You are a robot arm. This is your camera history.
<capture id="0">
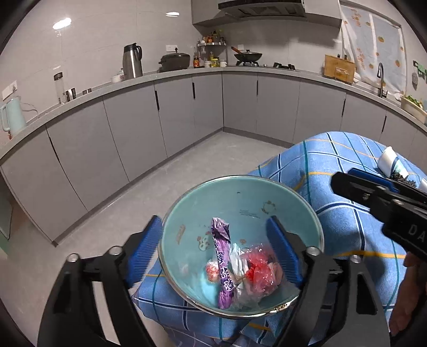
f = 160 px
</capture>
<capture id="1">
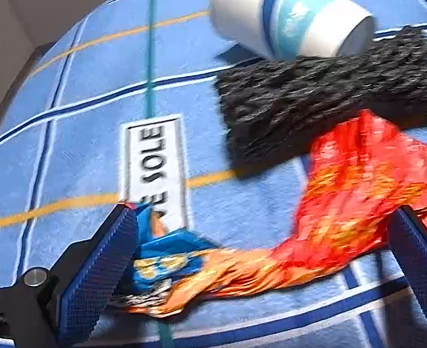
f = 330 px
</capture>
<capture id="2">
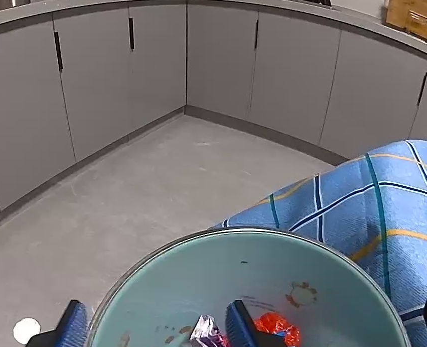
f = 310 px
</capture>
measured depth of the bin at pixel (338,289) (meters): 0.227
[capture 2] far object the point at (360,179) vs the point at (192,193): point at (192,193)
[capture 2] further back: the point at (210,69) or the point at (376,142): point at (210,69)
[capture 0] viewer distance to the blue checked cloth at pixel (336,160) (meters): 0.278
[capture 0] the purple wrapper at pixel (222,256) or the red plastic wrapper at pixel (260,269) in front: red plastic wrapper
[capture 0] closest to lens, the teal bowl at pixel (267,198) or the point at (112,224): teal bowl at pixel (267,198)
